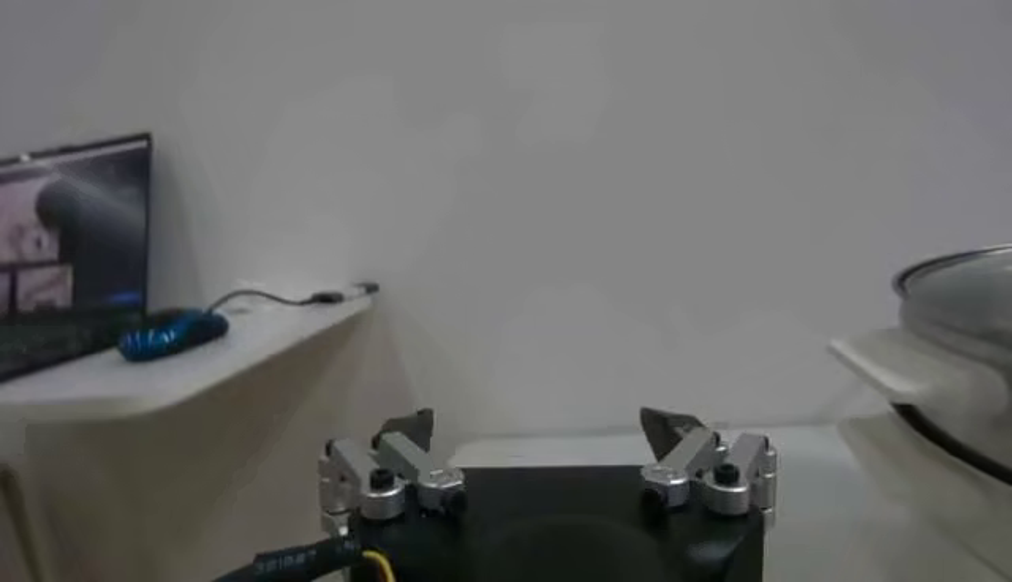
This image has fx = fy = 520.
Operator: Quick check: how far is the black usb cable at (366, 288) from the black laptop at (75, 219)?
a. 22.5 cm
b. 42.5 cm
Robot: b. 42.5 cm
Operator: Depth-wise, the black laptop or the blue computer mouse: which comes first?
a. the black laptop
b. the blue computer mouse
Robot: b. the blue computer mouse
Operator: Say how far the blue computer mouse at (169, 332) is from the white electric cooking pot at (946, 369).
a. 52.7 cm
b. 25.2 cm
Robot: a. 52.7 cm
